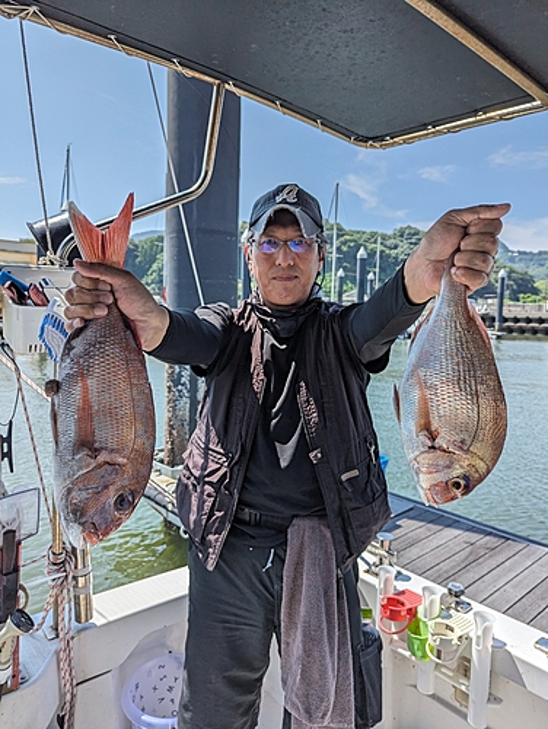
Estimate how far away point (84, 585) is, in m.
2.14
